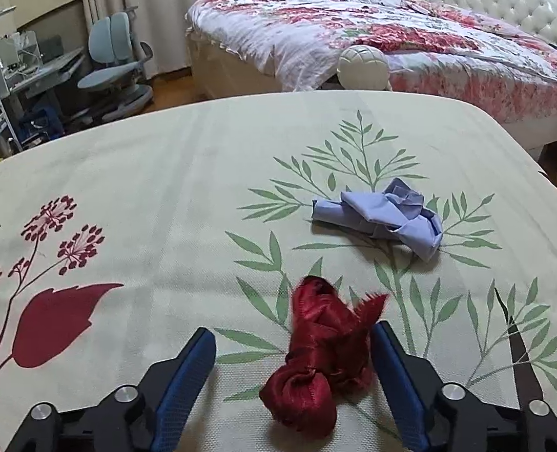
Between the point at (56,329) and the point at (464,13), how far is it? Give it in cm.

approx 206.4 cm

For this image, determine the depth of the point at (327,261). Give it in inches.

6.2 in or so.

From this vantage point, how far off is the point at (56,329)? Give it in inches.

Looks like 5.4 in.

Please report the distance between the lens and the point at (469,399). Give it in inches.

It's 2.4 in away.

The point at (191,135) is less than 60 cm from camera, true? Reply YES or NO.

YES

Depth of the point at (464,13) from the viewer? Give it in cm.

The point at (464,13) sits about 124.9 cm away.

